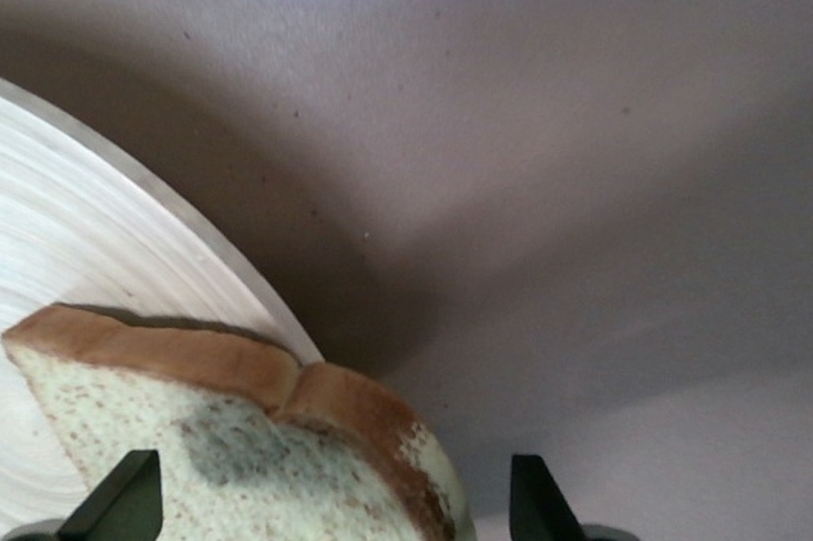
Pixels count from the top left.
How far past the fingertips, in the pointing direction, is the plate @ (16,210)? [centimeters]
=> Looks like 1.5 centimeters.
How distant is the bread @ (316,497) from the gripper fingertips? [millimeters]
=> Approximately 26 millimeters.
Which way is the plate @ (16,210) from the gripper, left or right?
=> Left for the plate @ (16,210).
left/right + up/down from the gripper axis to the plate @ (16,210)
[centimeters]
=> Move the gripper 9.4 centimeters left and 7.0 centimeters up.
